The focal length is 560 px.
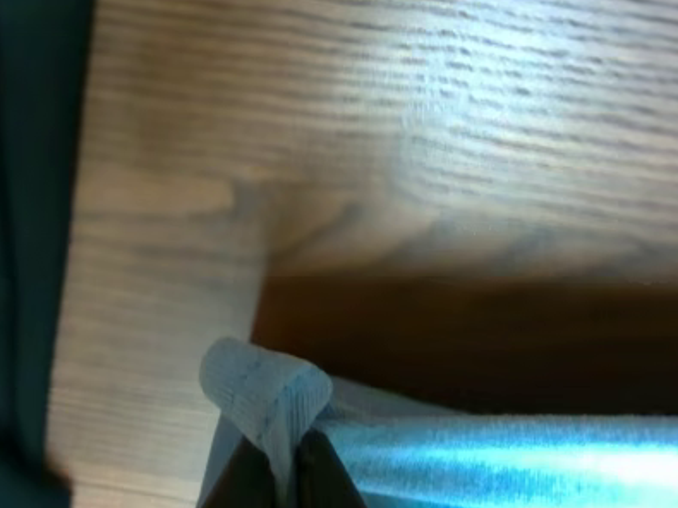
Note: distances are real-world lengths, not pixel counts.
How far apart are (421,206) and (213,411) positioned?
10.7 centimetres

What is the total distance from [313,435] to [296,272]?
0.10 m

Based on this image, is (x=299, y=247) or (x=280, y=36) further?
(x=299, y=247)

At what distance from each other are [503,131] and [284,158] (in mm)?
67

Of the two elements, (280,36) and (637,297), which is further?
(637,297)

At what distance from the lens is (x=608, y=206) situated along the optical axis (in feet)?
0.60

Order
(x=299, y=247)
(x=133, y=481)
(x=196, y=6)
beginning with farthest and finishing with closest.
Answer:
(x=133, y=481) > (x=299, y=247) > (x=196, y=6)

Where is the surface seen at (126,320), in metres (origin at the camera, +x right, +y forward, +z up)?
(-0.076, 0.192, -0.024)

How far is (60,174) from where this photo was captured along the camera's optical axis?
0.17m

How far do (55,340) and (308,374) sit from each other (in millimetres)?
137

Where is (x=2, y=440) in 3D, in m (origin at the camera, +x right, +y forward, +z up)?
(-0.125, 0.196, -0.070)

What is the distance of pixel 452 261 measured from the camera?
0.19 m

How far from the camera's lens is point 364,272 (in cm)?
18.8

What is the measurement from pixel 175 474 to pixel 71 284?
0.285 ft

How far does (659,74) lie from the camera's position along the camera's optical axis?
0.17m

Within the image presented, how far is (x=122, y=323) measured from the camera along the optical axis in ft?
0.63

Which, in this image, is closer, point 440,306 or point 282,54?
point 282,54

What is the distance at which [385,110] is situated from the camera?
17.1cm

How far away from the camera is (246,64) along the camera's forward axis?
165mm

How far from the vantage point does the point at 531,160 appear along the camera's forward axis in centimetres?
17.7

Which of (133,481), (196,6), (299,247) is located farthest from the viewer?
(133,481)

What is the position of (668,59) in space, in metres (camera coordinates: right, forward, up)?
(0.094, 0.168, 0.056)

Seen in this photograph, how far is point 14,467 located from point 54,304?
69 mm
